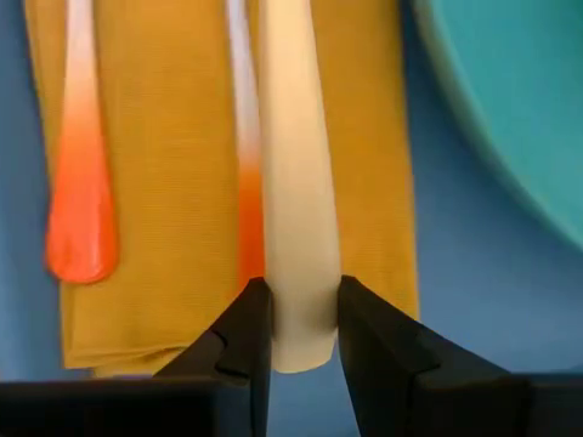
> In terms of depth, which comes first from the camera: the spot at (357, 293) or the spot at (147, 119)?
the spot at (357, 293)
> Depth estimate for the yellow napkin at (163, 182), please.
approximately 12.8 cm
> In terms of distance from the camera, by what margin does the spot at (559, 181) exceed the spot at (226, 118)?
approximately 2.5 cm
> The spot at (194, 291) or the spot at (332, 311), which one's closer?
the spot at (332, 311)
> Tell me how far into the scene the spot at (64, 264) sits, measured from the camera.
approximately 12.0 cm
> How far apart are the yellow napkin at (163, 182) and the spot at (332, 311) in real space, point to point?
approximately 6.9 cm
